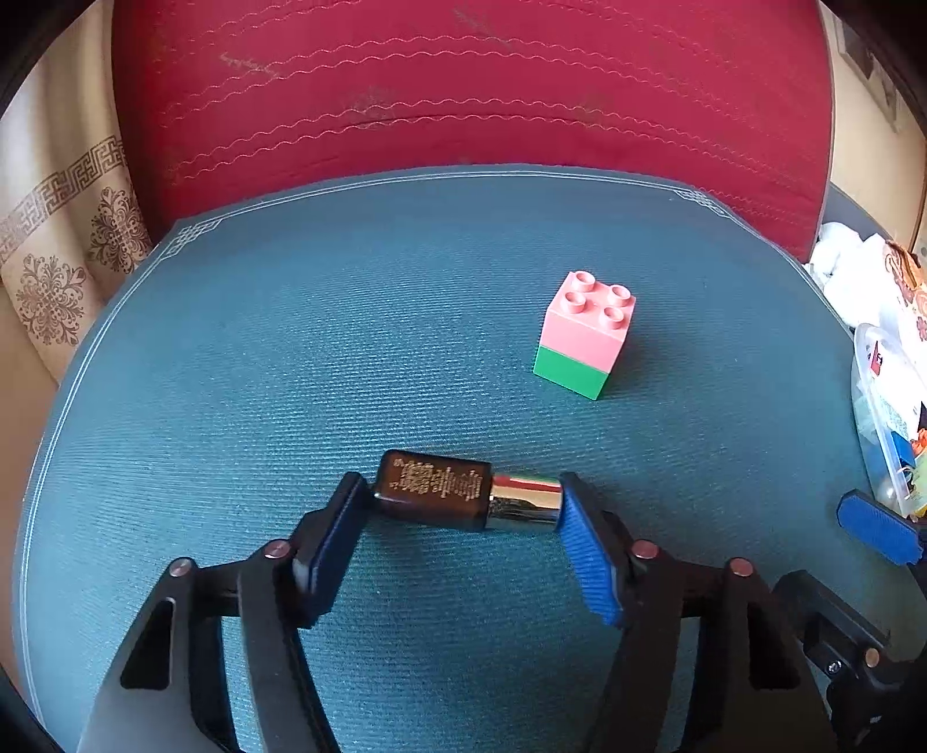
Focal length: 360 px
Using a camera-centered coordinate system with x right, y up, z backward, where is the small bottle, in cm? -0.3, -3.2, -10.4
